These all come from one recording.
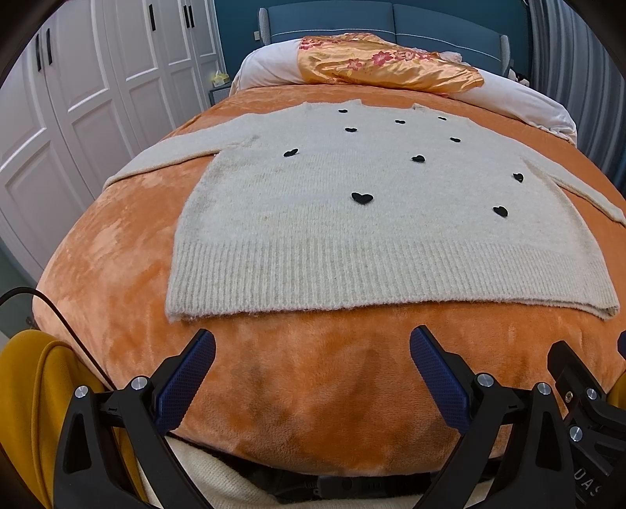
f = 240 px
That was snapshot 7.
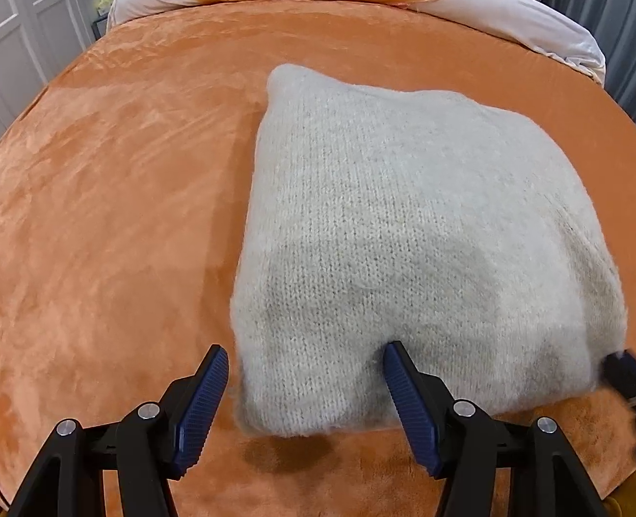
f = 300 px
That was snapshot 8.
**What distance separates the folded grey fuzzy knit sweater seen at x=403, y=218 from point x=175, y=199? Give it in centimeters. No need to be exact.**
approx. 17 centimetres

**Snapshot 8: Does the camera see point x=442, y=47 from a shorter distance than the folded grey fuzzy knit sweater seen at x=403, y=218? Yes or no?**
no

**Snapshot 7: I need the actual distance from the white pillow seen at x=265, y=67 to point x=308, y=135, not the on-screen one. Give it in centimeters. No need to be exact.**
approx. 80 centimetres

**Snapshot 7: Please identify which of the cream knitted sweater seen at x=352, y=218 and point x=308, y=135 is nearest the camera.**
the cream knitted sweater seen at x=352, y=218

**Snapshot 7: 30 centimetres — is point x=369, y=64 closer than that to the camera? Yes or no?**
no

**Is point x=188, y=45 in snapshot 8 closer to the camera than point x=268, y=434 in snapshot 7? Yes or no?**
no

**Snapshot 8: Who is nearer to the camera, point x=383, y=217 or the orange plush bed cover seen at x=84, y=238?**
point x=383, y=217

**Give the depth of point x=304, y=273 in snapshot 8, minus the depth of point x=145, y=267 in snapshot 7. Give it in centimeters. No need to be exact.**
-7 centimetres

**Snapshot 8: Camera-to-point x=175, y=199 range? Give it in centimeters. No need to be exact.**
approx. 21 centimetres

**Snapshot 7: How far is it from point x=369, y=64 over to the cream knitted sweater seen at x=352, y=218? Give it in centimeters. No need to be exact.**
approx. 89 centimetres

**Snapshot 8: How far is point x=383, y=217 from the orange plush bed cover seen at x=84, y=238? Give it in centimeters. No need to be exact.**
approx. 22 centimetres

